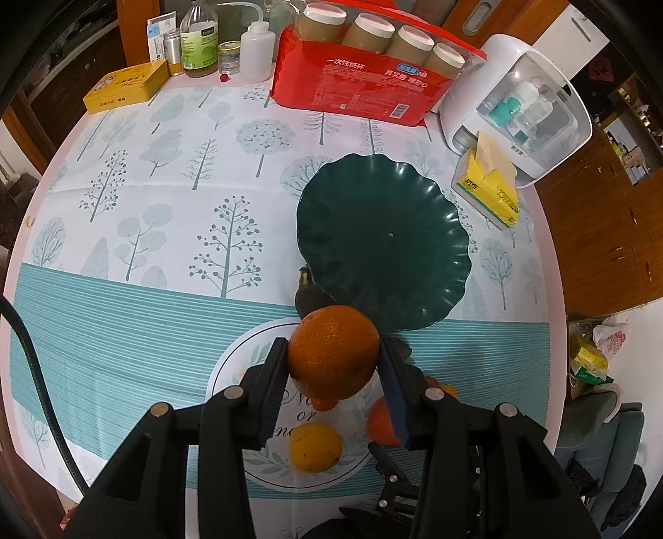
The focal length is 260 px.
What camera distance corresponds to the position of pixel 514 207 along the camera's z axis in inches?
13.96

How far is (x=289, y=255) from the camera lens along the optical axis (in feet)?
0.946

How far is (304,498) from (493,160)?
56.2 centimetres

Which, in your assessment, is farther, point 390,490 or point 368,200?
point 368,200

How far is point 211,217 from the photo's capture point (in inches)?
10.87

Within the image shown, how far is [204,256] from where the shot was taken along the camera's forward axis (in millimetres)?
263

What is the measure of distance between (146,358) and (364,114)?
1.600 ft

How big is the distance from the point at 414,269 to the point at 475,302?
0.121 m

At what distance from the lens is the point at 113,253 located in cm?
23.2

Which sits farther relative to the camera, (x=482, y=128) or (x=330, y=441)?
(x=482, y=128)

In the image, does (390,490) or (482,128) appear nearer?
(390,490)

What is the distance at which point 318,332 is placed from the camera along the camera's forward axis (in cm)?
10.5

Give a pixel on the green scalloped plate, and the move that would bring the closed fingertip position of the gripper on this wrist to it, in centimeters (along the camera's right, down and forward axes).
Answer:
(431,216), offset (14.8, -13.0, 21.3)

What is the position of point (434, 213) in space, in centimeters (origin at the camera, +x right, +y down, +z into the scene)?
(15.3, -10.0, 34.4)

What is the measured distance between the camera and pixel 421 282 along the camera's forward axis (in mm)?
313

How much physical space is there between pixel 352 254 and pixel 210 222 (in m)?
0.176

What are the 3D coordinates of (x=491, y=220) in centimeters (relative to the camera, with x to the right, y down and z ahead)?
(29.7, -11.2, 39.2)

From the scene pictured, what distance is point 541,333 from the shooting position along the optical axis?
36.9 centimetres
